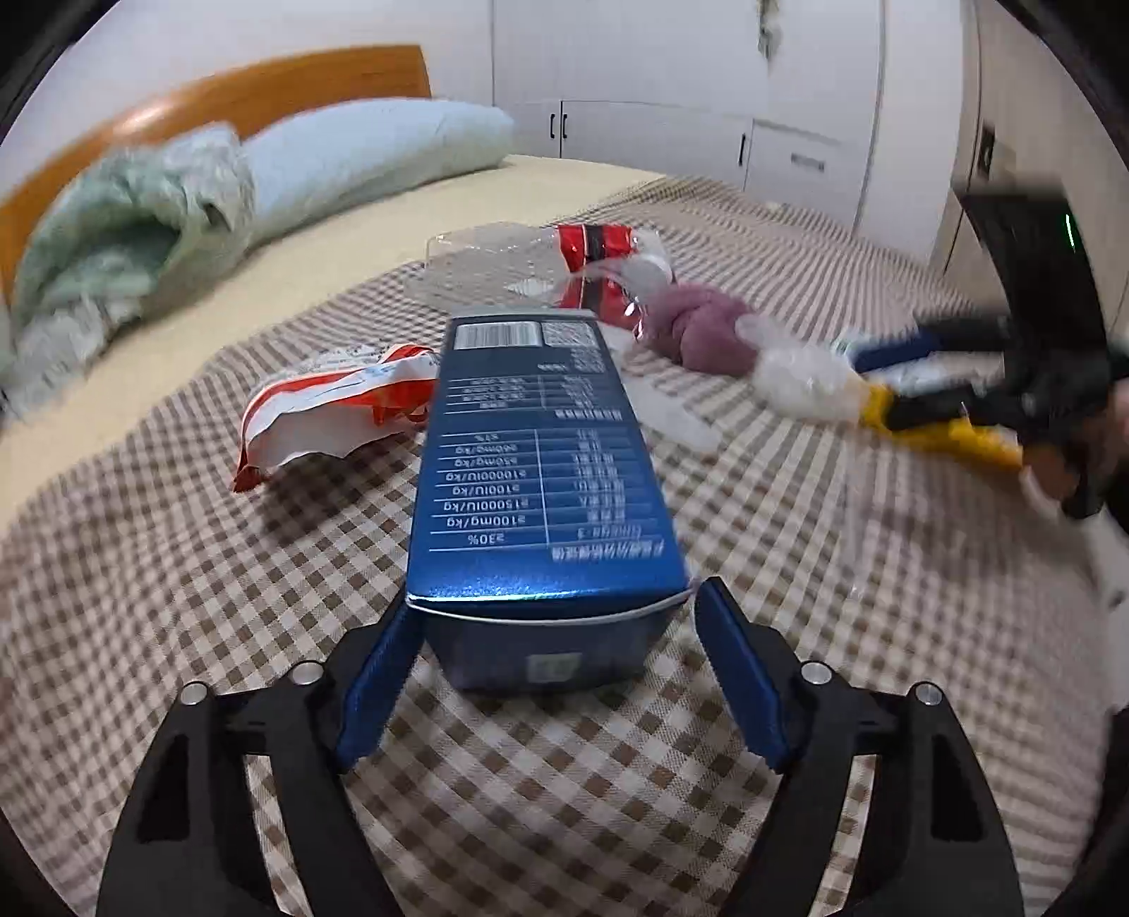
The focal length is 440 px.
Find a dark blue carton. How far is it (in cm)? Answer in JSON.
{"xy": [547, 571], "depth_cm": 8.8}
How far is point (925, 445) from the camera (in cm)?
21.8
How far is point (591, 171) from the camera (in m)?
0.968
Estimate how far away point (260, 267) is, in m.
0.527
